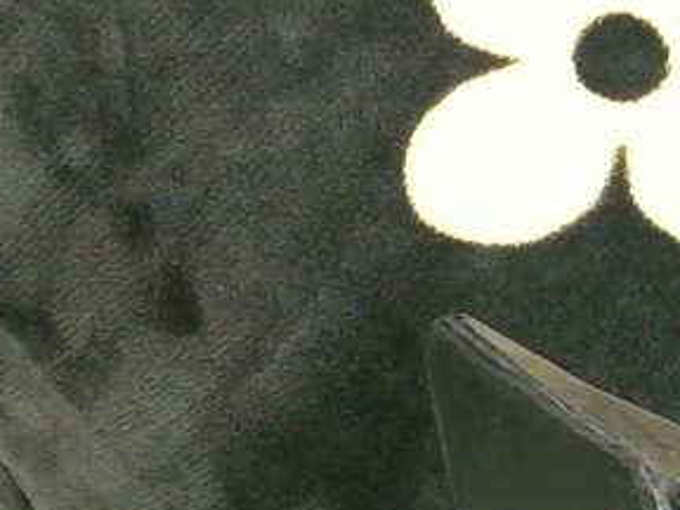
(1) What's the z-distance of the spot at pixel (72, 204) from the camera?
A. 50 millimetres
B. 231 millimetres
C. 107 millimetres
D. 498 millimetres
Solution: B.
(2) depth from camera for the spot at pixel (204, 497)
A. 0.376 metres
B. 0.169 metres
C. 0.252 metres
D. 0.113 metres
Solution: C.
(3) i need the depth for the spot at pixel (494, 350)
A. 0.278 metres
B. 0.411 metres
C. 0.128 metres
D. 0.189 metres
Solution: C.
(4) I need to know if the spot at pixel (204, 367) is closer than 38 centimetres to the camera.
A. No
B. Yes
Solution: B.
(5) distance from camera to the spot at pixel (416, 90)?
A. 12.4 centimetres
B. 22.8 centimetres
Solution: B.
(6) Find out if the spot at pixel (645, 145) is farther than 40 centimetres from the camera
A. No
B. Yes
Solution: A.
